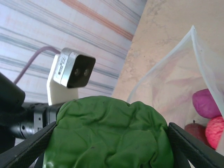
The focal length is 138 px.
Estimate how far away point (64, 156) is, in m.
0.08
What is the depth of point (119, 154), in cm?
7.7
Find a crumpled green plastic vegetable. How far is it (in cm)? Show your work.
Pixel: (112, 137)
Edge pixels: (52, 132), (166, 132)
Apparent size = 166 - 52 = 114 px
Physical size ≈ 7.2 cm
Depth = focal length · physical size / apparent size = 138 · 7.2 / 114 = 8.7 cm
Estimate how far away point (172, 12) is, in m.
0.52
